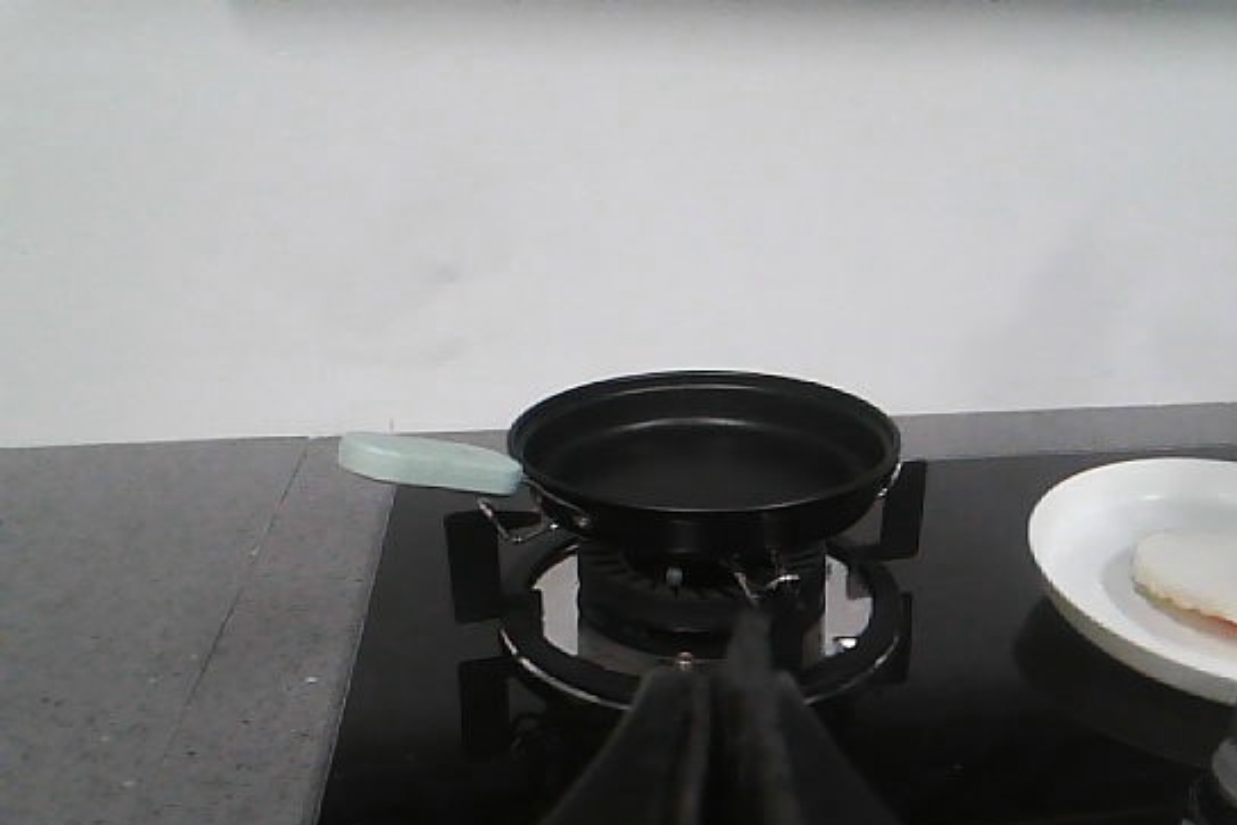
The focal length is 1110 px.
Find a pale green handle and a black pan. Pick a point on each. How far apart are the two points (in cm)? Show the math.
Pale green handle: at (405, 460), depth ≈ 37.3 cm
Black pan: at (706, 464), depth ≈ 52.3 cm
Difference in the image plane ≈ 9.7 cm
Depth difference = 52.3 - 37.3 = 15.0 cm
Total distance = sqrt(difference in the image plane^2 + depth difference^2) = sqrt(9.7^2 + 15.0^2) = 17.9 cm
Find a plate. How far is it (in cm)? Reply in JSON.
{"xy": [1088, 523], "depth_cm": 55.8}
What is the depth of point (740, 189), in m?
0.698
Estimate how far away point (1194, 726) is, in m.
0.432
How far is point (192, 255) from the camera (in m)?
0.652
